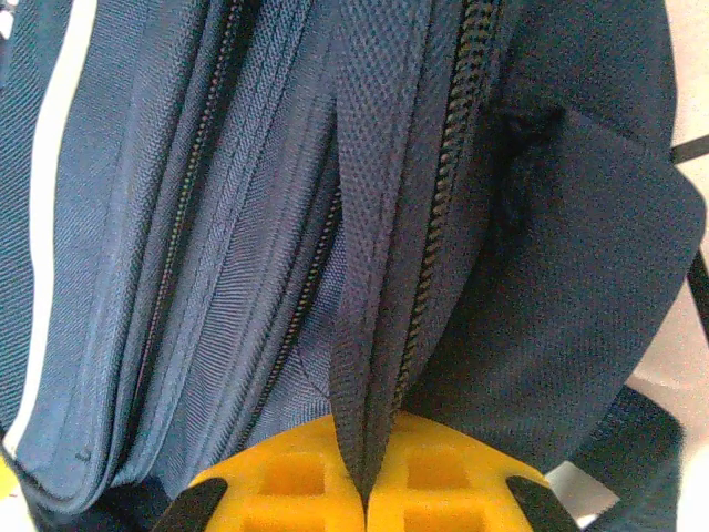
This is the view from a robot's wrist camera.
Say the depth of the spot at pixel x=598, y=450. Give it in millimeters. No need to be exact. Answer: 101 millimetres
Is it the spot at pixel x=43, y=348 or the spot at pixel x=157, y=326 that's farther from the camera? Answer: the spot at pixel x=43, y=348
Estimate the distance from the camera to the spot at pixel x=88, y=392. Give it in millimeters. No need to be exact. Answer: 134 millimetres
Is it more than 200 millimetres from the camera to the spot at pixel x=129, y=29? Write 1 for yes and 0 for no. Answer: 0
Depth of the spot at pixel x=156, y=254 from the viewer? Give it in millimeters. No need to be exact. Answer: 110 millimetres
